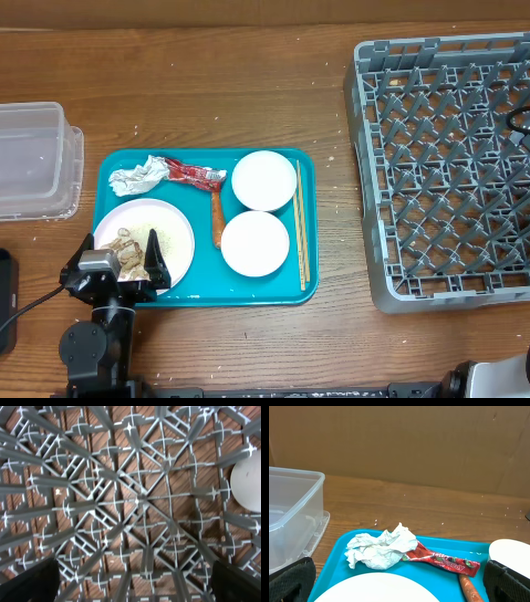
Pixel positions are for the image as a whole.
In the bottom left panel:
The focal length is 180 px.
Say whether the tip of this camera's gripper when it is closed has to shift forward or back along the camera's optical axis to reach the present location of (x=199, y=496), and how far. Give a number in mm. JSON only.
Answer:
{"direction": "forward", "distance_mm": 126}

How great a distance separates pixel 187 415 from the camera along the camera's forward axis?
236mm

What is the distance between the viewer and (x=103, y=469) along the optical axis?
22.7cm

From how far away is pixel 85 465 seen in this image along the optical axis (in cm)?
26.9

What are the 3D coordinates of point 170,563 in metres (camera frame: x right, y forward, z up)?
(0.059, 0.258, -0.088)

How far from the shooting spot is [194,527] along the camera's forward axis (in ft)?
0.82

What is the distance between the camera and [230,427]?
9.60 inches

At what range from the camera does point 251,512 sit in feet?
0.77

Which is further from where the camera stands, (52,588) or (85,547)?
(85,547)

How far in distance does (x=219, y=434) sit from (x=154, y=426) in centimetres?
8.9

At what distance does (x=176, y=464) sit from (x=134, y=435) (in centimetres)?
9.0

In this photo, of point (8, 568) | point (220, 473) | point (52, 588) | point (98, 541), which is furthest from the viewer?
point (8, 568)

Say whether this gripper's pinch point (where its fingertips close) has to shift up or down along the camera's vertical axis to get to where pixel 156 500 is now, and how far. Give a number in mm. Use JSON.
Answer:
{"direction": "up", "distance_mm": 40}

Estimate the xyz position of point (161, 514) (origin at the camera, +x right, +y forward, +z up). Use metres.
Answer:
(0.045, 0.251, -0.015)

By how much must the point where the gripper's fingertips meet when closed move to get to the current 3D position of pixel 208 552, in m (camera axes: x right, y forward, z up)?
(0.093, 0.115, -0.024)

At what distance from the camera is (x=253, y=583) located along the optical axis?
65 millimetres

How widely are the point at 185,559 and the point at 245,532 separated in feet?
0.30

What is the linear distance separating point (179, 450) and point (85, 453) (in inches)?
5.28

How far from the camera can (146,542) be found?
26.1 cm

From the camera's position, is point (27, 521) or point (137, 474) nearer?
point (137, 474)

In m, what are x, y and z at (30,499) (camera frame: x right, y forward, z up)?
(-0.163, 0.291, 0.008)

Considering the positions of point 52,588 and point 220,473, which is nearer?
point 52,588

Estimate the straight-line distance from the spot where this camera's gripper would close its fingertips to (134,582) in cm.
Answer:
19.7

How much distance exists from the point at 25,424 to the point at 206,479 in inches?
11.27

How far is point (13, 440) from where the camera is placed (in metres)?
0.27

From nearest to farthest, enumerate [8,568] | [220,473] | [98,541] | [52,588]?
[52,588]
[220,473]
[98,541]
[8,568]

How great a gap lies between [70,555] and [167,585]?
0.512 feet
